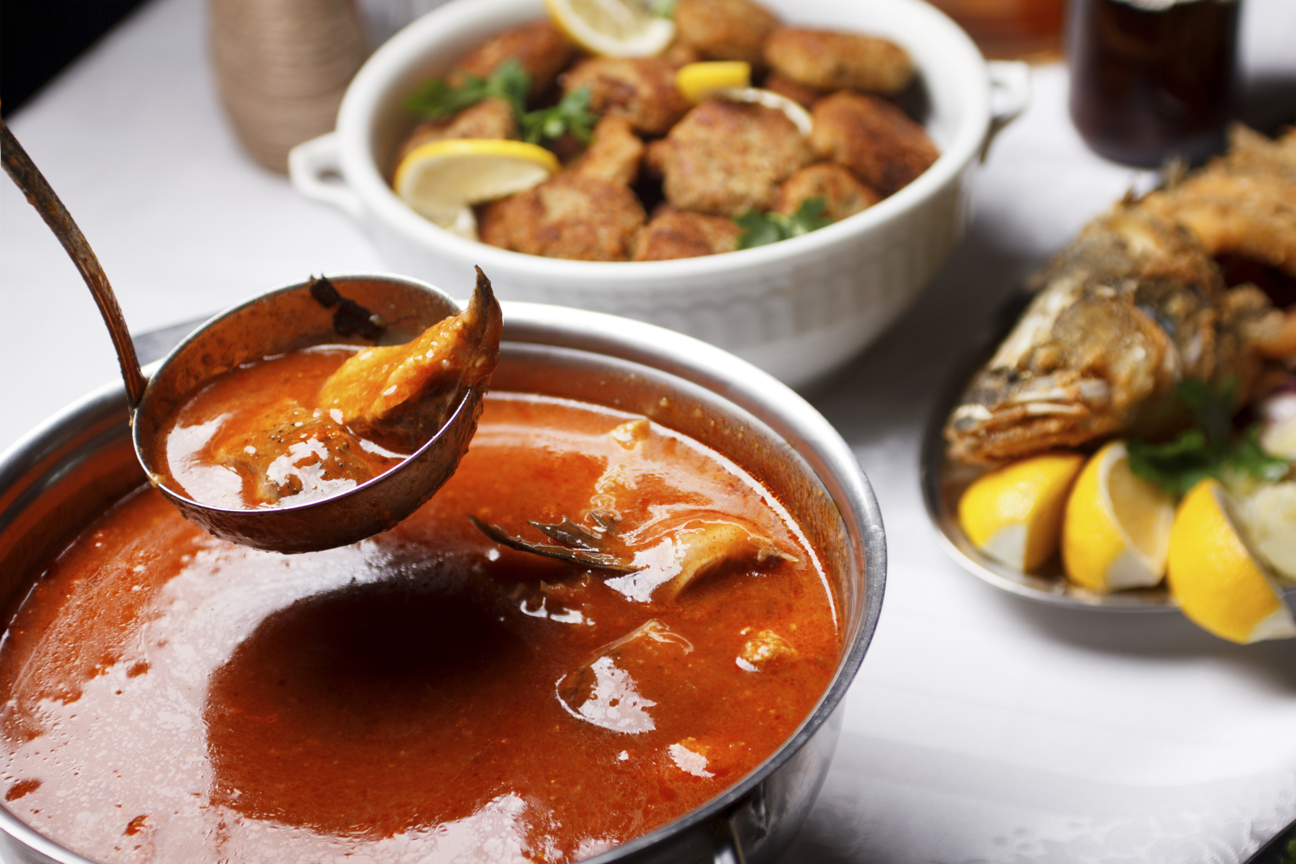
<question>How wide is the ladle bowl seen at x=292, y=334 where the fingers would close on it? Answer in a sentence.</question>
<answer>A grasp on the ladle bowl seen at x=292, y=334 requires a jaw opening of about 9.5 centimetres.</answer>
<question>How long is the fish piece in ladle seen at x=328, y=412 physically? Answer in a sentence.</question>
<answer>From one end to the other, the fish piece in ladle seen at x=328, y=412 is roughly 9.4 centimetres.</answer>
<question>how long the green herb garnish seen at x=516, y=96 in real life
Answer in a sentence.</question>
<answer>Lengthwise, the green herb garnish seen at x=516, y=96 comes in at around 6.8 centimetres.</answer>
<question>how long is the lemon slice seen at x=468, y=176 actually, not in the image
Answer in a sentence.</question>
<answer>The longest measurement of the lemon slice seen at x=468, y=176 is around 5.8 centimetres.</answer>
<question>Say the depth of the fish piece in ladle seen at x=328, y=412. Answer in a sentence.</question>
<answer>From the lens, the fish piece in ladle seen at x=328, y=412 is about 49.3 centimetres away.</answer>
